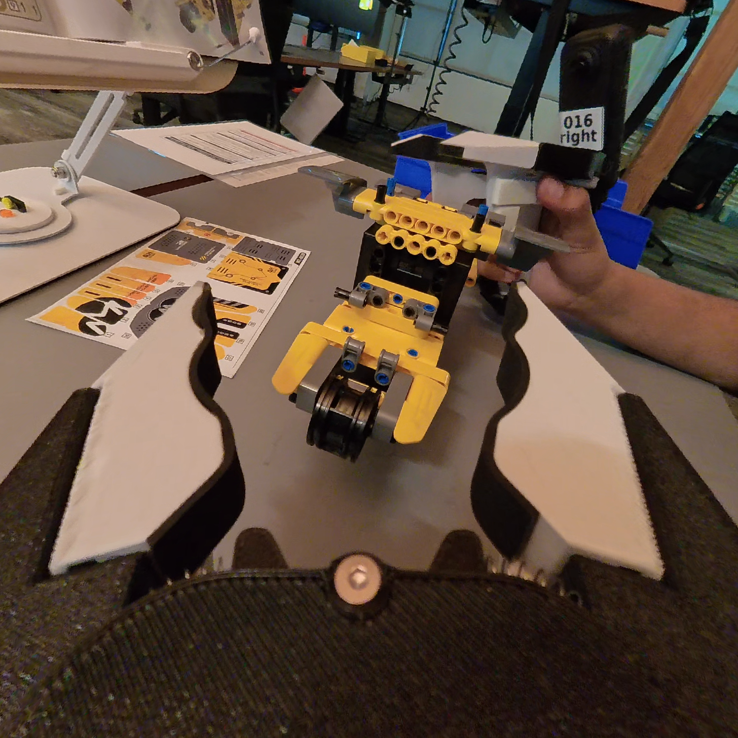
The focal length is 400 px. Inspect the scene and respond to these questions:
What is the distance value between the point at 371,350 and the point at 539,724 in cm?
13.8

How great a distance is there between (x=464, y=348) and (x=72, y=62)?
1.020ft

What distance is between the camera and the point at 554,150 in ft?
0.762

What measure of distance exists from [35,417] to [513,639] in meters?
0.232

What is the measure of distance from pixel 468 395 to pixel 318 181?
0.421 meters

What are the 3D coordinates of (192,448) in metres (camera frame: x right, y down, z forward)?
(-0.033, 0.014, 0.076)

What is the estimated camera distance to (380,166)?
10.606 feet

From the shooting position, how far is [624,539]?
64 mm

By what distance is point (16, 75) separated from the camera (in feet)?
0.607

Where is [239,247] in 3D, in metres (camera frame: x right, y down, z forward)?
(-0.122, -0.118, 0.361)

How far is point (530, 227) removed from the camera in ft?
0.952

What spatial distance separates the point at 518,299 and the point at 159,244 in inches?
12.74

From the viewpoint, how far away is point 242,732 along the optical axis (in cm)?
4.4

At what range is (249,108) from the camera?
1.929 meters

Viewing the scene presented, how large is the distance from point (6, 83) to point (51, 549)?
0.844 ft

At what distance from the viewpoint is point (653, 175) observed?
228.9 cm

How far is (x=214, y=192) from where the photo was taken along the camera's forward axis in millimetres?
437

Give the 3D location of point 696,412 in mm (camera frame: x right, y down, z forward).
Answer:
(272, 31, 339)
